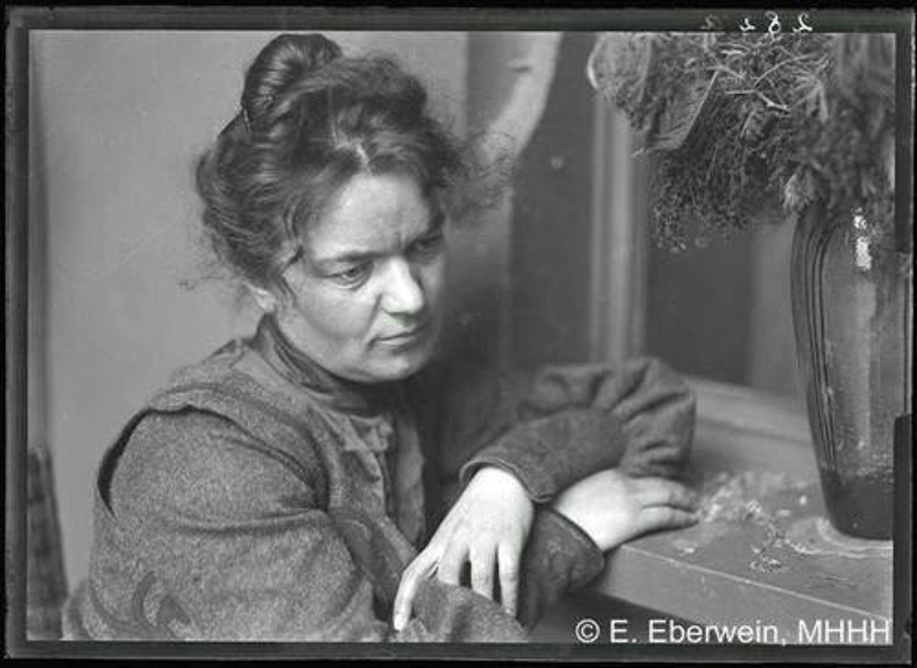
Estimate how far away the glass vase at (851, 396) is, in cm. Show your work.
Edge pixels: (849, 215), (849, 534)
Actual size: about 28.8 cm
Apparent size = 534 - 215 = 319 px
Focal length: about 2420 px
Depth = focal length * actual size / apparent size = 2420 * 28.8 / 319 = 218.5 cm
